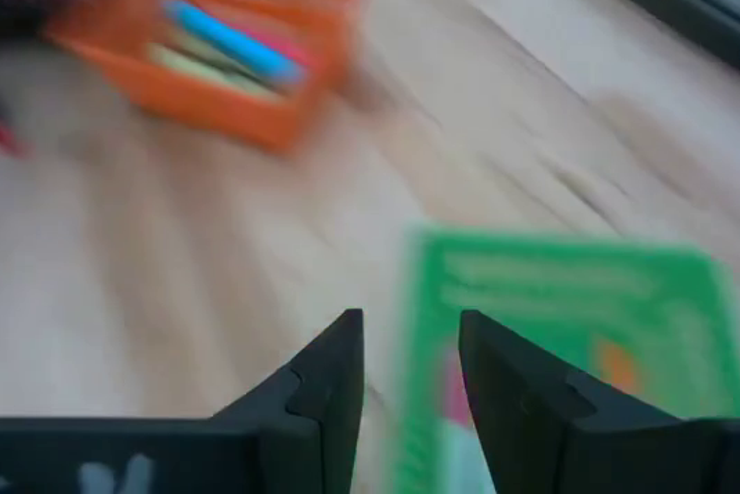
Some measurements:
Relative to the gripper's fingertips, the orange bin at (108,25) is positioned 176 millimeters left, 88 millimeters up and 216 millimeters forward.
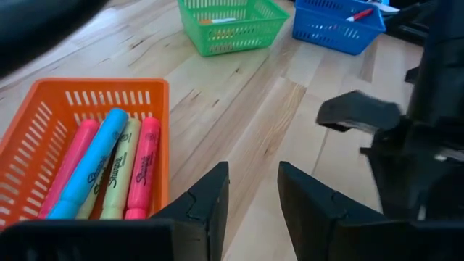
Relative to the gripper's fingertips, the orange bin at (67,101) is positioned 166 millimeters left, 9 millimeters up and 117 millimeters forward.
